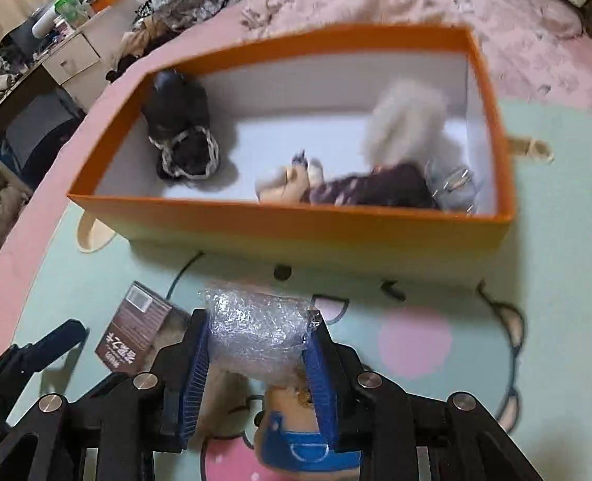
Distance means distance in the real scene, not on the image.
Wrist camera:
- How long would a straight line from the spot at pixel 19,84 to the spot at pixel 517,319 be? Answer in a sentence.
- The distance separating the spot at pixel 19,84 and the spot at pixel 517,319 is roughly 2.140 meters.
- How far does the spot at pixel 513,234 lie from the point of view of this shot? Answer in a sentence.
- Judging by eye, the spot at pixel 513,234 is 0.143 meters from the camera.
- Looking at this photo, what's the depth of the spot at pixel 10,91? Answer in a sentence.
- From the lens, the spot at pixel 10,91 is about 1.129 meters away.
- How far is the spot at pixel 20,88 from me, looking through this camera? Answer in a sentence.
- The spot at pixel 20,88 is at a depth of 1.185 meters.
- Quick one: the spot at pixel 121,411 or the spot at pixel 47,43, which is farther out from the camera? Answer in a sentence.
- Of the spot at pixel 47,43 and the spot at pixel 121,411, the one farther from the camera is the spot at pixel 47,43.
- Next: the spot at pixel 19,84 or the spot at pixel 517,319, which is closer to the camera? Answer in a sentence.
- Between the spot at pixel 19,84 and the spot at pixel 517,319, the one closer to the camera is the spot at pixel 517,319.
